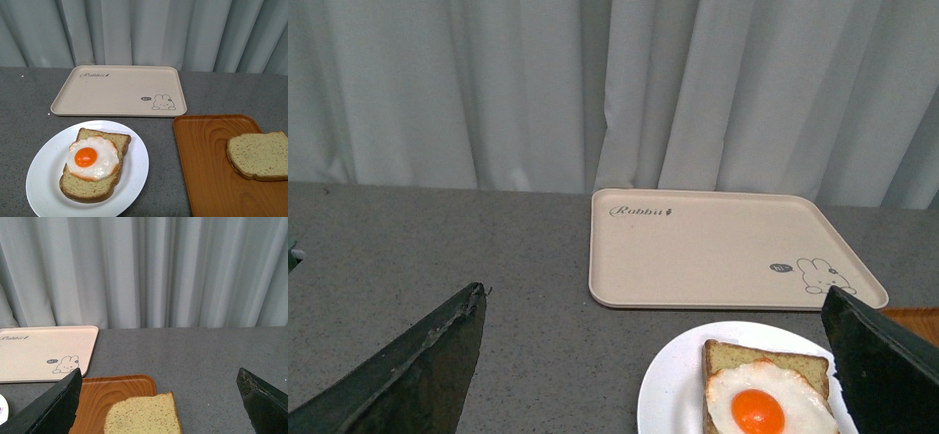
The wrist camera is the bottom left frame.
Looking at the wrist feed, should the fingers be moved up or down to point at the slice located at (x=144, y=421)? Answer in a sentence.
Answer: To aim directly at the slice located at (x=144, y=421), the end effector must shift, in its own camera frame, down.
